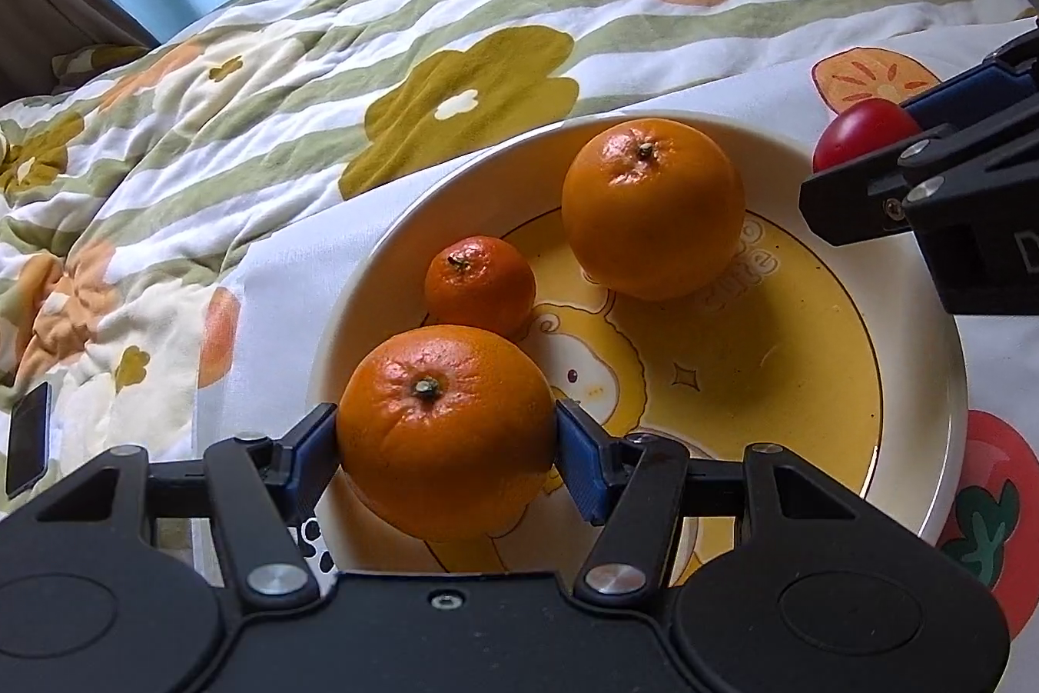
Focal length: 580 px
true width of the big orange near (446,418) ... 5.1 centimetres
